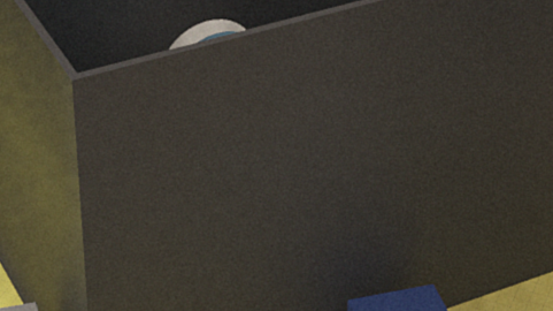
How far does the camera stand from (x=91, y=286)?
0.776m

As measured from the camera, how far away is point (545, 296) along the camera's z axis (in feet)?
3.034

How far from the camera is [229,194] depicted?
2.574 ft

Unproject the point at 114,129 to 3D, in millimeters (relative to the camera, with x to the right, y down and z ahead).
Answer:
(-73, -12, 729)

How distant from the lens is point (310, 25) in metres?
0.749

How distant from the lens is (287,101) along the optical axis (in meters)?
0.769

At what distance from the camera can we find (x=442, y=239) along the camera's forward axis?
0.878 metres

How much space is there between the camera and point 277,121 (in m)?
0.773

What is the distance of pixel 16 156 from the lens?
32.75 inches

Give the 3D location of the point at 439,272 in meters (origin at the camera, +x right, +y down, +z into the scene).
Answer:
(0.091, 0.065, 0.893)

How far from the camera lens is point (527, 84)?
33.13 inches
